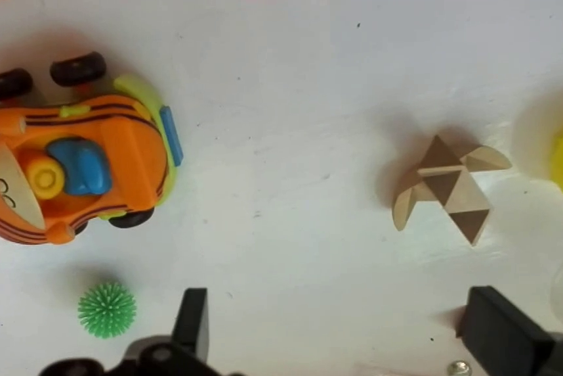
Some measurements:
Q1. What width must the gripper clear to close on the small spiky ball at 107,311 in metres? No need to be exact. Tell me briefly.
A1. roughly 0.04 m

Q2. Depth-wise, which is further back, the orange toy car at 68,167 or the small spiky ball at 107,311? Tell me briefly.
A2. I'd go with the small spiky ball.

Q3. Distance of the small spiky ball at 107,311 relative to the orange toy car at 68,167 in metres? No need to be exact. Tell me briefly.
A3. About 0.11 m.

